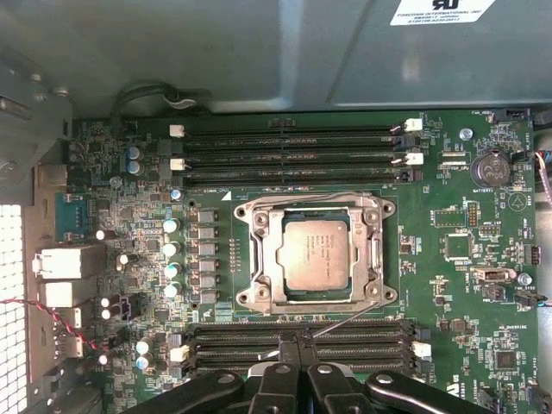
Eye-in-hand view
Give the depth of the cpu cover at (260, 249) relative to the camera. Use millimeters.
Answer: The depth is 215 millimeters.
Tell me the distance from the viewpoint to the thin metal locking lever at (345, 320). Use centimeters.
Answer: It's 22 centimeters away.
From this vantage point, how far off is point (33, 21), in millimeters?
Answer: Around 118 millimeters.
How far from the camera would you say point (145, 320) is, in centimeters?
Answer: Maybe 22 centimeters.
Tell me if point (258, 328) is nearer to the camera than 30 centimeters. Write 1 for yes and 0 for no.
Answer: 1
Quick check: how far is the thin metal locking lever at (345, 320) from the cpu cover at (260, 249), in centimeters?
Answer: Somewhere around 7 centimeters.
